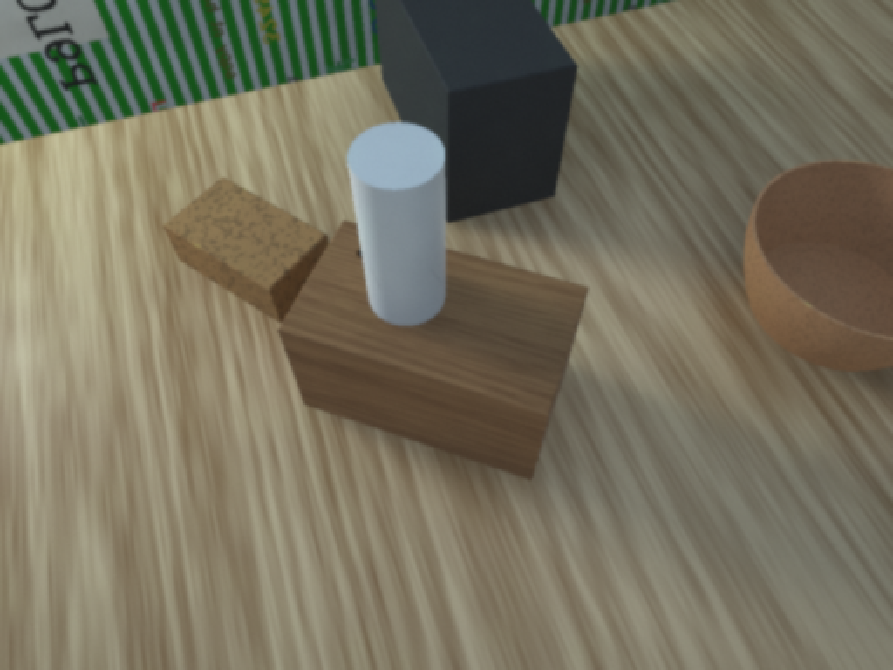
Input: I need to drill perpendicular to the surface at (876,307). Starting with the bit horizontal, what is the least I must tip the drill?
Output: 90°
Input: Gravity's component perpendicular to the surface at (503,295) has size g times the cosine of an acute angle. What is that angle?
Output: 0°
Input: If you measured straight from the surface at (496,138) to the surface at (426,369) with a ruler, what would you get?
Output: 13 cm
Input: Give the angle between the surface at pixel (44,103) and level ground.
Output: 90°
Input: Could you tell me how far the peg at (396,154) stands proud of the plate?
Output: 7 cm
